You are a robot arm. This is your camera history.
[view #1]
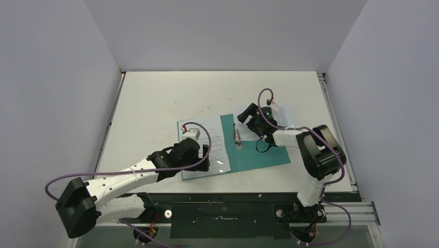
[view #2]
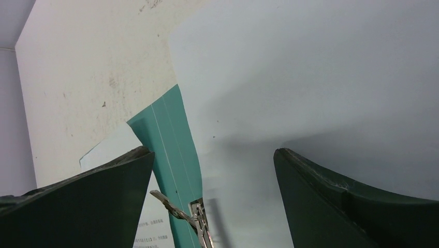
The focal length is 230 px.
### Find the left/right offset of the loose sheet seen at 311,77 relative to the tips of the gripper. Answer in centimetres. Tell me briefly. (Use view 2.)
6.0 centimetres right.

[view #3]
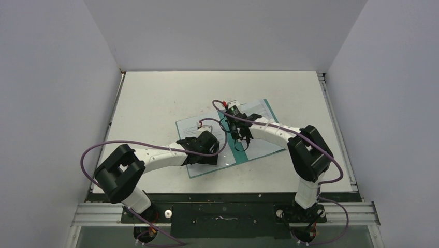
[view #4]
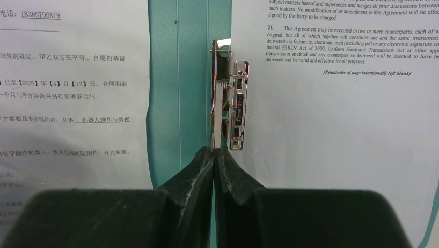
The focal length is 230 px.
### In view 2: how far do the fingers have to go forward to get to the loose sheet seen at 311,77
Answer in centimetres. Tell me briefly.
2.7 centimetres ahead.

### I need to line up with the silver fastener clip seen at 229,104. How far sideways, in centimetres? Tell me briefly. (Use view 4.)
It comes to 1.2 centimetres right.

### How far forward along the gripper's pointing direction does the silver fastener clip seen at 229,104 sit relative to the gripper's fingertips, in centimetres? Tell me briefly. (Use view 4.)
2.8 centimetres forward.

